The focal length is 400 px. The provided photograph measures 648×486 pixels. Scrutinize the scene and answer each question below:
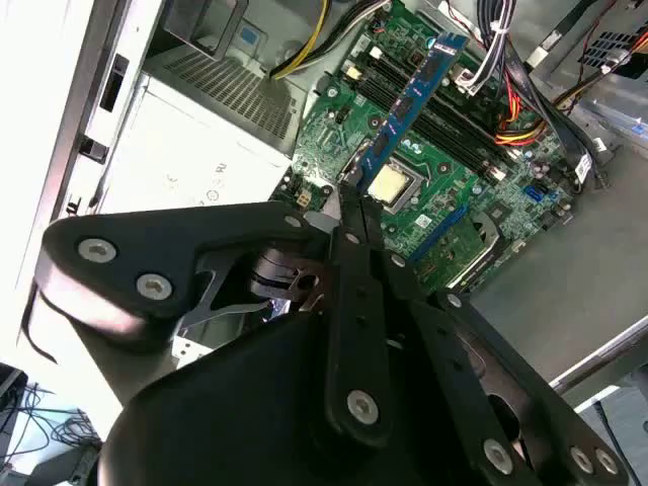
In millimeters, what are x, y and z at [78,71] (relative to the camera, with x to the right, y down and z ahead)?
(-103, -72, 169)

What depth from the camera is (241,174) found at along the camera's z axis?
209 mm

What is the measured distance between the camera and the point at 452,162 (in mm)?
350

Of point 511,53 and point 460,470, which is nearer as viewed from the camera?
point 460,470

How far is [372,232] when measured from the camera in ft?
0.464

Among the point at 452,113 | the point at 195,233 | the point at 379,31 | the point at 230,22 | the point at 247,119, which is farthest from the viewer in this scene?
the point at 452,113

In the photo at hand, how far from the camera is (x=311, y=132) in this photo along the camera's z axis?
1.115ft

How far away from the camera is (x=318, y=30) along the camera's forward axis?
275 millimetres

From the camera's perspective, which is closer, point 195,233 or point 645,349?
point 195,233

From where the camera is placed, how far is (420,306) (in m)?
0.102

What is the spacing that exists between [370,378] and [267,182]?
0.157 metres

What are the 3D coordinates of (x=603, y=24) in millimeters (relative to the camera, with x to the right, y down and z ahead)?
(204, -157, 288)

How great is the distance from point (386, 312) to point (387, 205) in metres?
0.268

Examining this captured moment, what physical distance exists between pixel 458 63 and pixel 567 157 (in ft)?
0.353

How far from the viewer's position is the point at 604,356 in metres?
0.260

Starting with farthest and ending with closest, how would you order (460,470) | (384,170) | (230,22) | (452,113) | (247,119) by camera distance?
(384,170) > (452,113) > (247,119) > (230,22) > (460,470)

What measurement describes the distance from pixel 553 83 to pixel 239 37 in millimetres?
248

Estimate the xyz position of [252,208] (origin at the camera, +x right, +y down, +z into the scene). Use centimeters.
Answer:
(-1.9, -0.9, 11.1)

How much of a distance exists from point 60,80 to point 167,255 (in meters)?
0.141

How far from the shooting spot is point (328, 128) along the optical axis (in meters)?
0.338

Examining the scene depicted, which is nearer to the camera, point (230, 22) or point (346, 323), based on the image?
point (346, 323)

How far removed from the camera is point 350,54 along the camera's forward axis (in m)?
0.305

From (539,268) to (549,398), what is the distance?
309 millimetres
